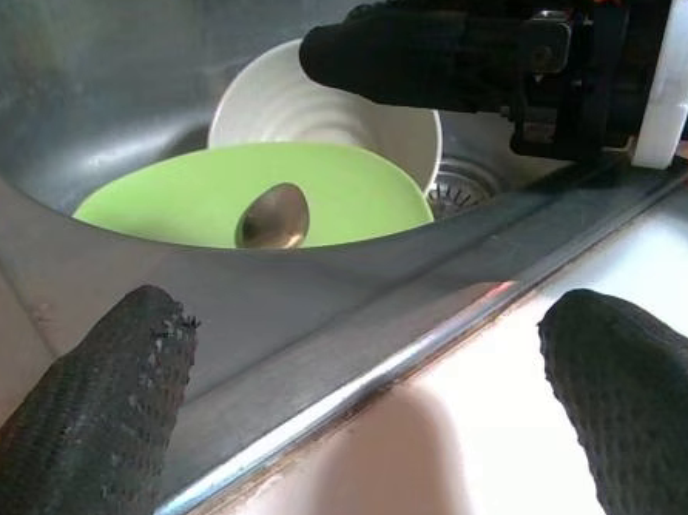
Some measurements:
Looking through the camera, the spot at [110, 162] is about 46.0 centimeters away.
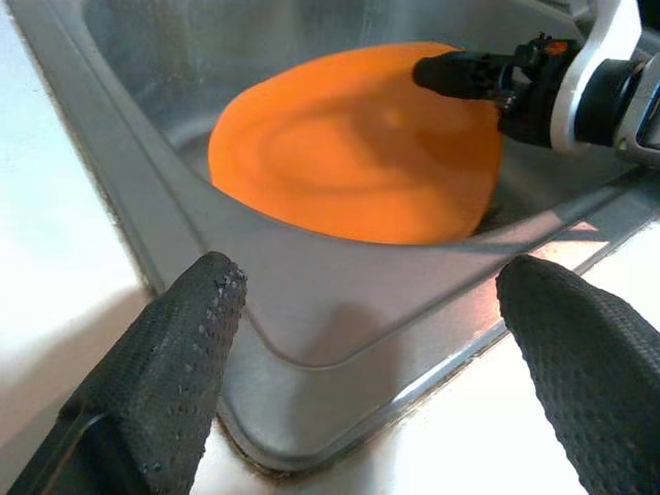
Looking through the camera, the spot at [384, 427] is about 11.9 centimeters away.
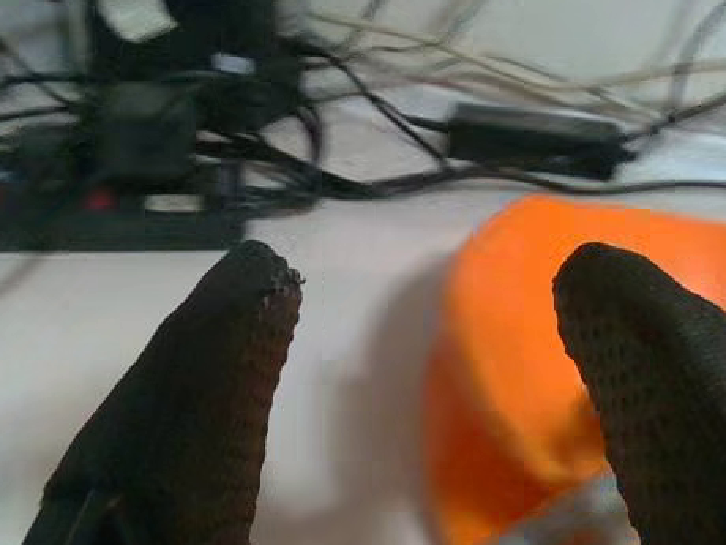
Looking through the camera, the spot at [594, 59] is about 49.7 centimeters away.
